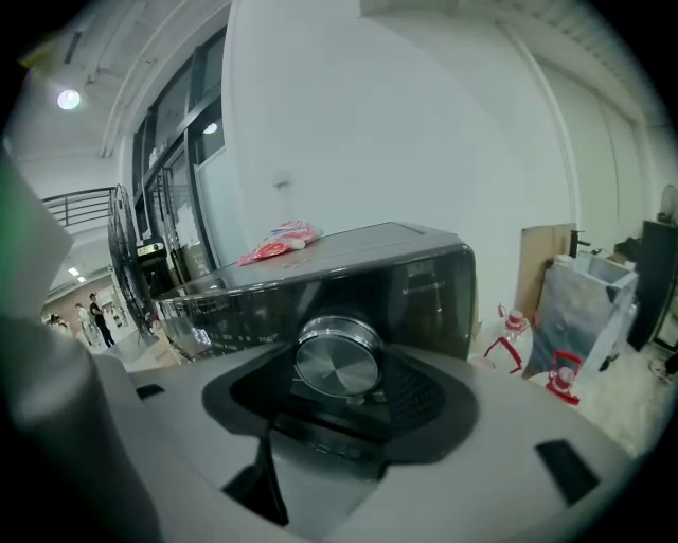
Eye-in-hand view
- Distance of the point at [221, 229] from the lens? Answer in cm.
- Its depth is about 143.3 centimeters.
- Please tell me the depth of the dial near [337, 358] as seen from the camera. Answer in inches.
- I'd estimate 3.5 inches.
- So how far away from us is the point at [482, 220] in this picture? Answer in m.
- Depth: 0.636 meters.
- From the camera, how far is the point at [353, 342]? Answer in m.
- Depth: 0.084 meters.
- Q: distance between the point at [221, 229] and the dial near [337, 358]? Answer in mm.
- My estimate is 1882 millimeters.
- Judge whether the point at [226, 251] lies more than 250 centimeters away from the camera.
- nope
